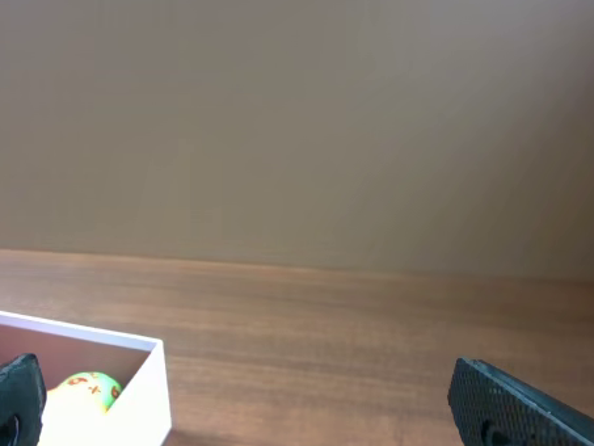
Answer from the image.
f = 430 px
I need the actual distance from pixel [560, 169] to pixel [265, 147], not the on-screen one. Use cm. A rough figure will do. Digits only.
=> 40
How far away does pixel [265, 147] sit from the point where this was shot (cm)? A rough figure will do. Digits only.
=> 60
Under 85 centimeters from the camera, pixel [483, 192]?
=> Yes.
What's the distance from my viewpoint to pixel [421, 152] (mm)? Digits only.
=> 596
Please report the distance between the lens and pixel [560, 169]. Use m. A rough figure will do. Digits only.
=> 0.60
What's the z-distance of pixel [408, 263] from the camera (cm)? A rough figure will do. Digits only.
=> 66
